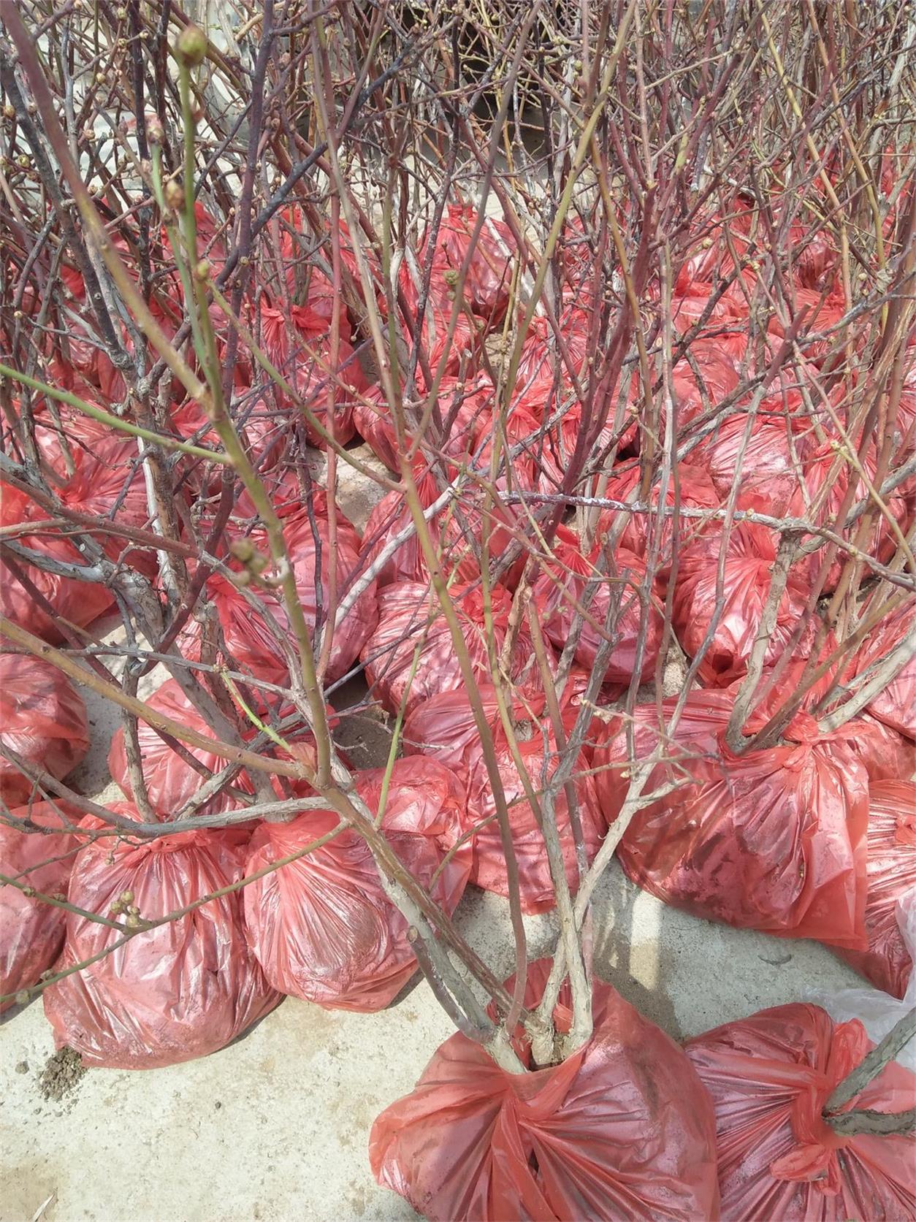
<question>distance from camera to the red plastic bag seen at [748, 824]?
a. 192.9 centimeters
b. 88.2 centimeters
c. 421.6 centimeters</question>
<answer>b. 88.2 centimeters</answer>
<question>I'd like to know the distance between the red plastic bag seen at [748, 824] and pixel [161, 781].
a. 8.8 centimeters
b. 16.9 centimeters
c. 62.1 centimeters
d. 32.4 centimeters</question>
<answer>c. 62.1 centimeters</answer>
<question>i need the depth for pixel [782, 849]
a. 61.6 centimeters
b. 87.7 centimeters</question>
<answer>b. 87.7 centimeters</answer>
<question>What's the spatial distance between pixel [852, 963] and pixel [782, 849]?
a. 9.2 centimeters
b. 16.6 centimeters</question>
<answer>b. 16.6 centimeters</answer>
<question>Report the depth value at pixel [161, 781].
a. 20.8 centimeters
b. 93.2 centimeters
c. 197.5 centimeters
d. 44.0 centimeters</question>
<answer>b. 93.2 centimeters</answer>
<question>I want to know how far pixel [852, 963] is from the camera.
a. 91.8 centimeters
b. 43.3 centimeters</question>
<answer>a. 91.8 centimeters</answer>
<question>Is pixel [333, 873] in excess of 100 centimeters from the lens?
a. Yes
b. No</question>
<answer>b. No</answer>
